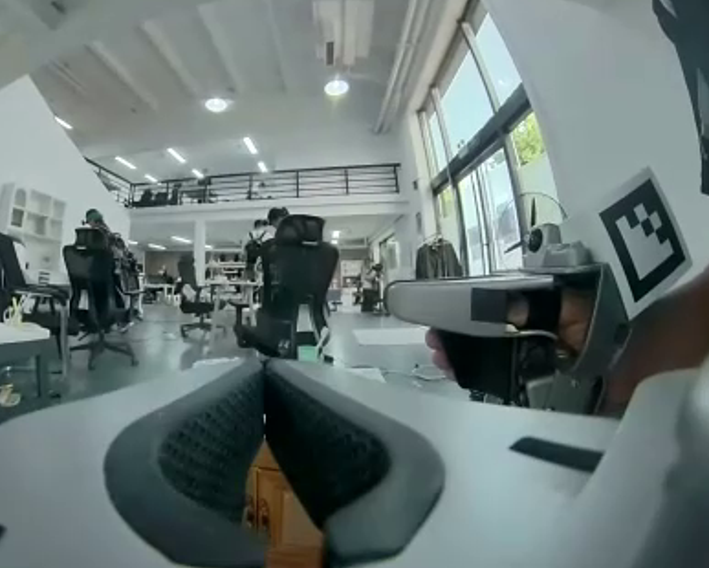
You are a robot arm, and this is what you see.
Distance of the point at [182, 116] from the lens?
5.60 metres
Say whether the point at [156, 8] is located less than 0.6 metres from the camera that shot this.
Nope
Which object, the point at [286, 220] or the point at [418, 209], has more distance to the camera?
The point at [418, 209]
